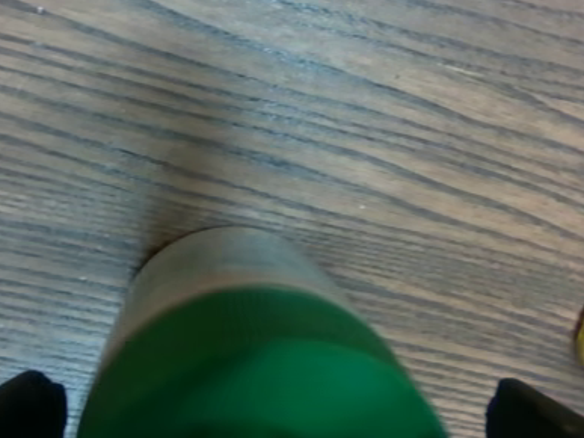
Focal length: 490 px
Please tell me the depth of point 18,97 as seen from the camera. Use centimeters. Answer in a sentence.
That's 13.2 cm.
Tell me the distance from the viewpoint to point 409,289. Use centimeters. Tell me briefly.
Roughly 16.6 cm from the viewpoint.
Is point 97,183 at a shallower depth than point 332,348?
no
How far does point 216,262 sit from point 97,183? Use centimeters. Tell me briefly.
Somewhere around 5.4 cm.
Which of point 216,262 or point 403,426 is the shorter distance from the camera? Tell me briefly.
point 403,426
